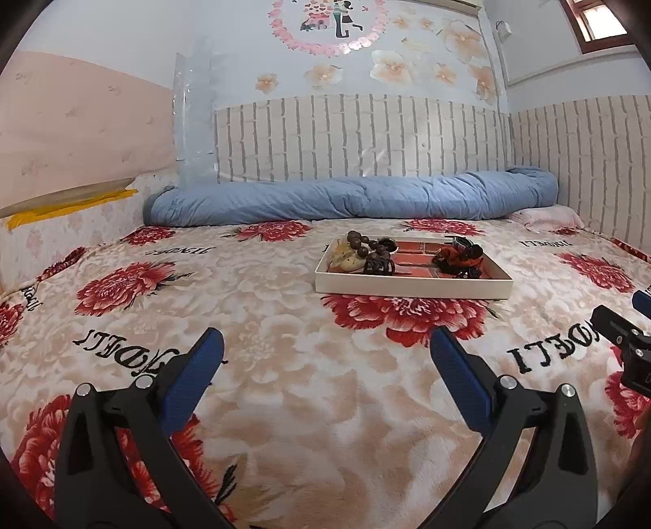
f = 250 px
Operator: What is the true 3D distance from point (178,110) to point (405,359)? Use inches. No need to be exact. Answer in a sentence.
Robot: The direct distance between point (178,110) and point (405,359) works out to 65 inches.
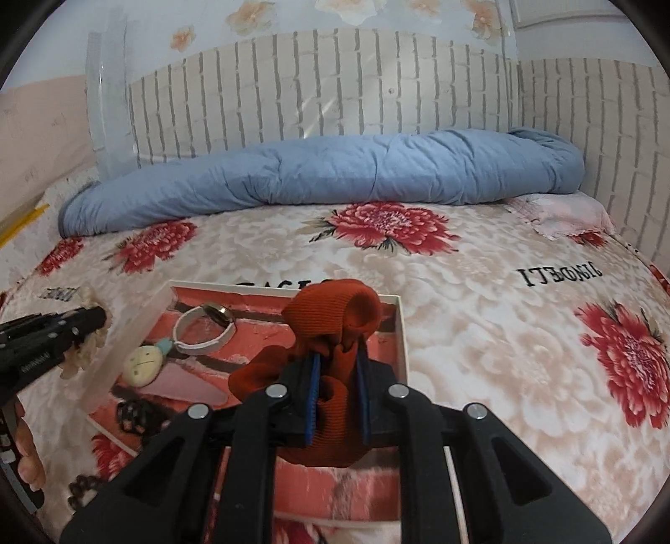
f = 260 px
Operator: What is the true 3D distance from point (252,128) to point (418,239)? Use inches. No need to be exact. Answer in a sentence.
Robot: The direct distance between point (252,128) and point (418,239) works out to 33 inches.
